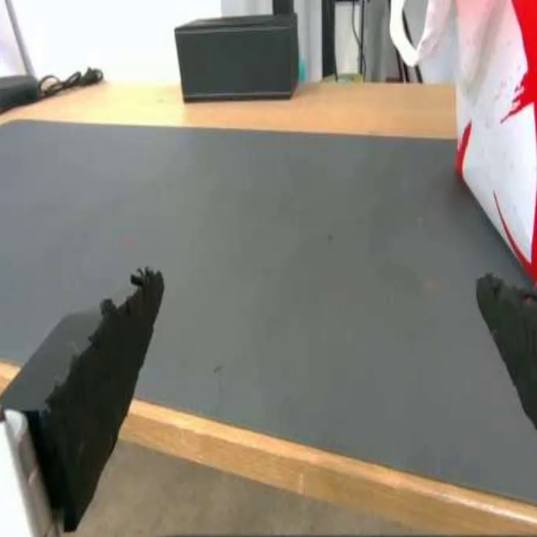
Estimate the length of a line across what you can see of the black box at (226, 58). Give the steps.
Physical span ≈ 21.1 cm
Edge pixels: (179, 61), (298, 55)
Span in pixels = √((298 - 179)² + (61 - 55)²) = 119 px
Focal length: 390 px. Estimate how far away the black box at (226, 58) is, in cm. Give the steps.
Depth = focal length × physical span / span in pixels = 390 × 21.1 / 119 = 69.2 cm
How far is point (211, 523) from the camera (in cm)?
108.9
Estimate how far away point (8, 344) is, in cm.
28.0
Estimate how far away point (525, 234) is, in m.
0.266
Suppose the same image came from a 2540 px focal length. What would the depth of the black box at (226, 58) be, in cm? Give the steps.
Depth = focal length × physical span / span in pixels = 2540 × 21.1 / 119 = 450.4 cm
